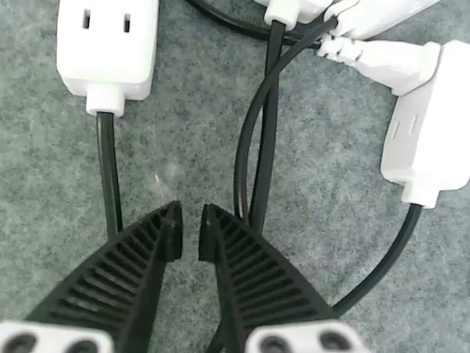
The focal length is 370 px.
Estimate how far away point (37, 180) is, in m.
0.13
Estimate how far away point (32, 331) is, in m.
0.07
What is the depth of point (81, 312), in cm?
8.1
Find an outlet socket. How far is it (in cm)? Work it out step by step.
Position in the image: (108, 26)
Edge pixels: (57, 31), (156, 38)
Size in the image = sqrt((156 - 57)**2 + (38 - 31)**2) = 99 px
Physical size ~ 3.0 cm
Depth = focal length * physical size / size in the image = 370 * 3.0 / 99 = 11.2 cm
